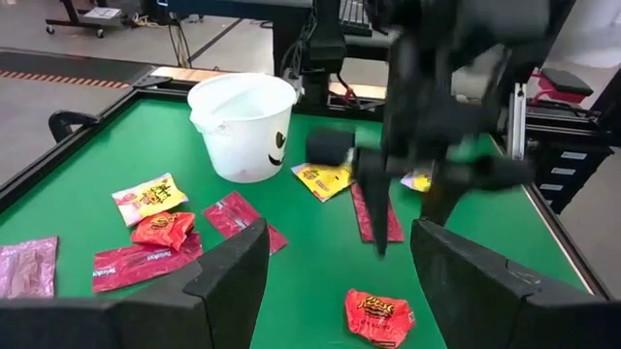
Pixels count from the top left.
* **the bucket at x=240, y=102 horizontal side vs hand:** Left
* **approach-axis distance from the gripper tips to the yellow candy packet at x=326, y=179:** 34.6 centimeters
* **range to the red wrapper at x=380, y=315 from gripper tips:** 22.8 centimeters
* **gripper advance to level with the bucket:** 40.8 centimeters
